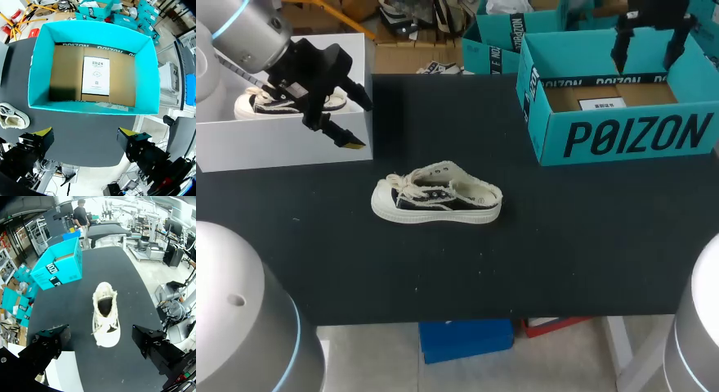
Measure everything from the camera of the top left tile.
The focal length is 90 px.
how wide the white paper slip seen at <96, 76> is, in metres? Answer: about 0.114 m
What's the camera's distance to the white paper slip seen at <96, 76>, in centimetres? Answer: about 35.7 cm
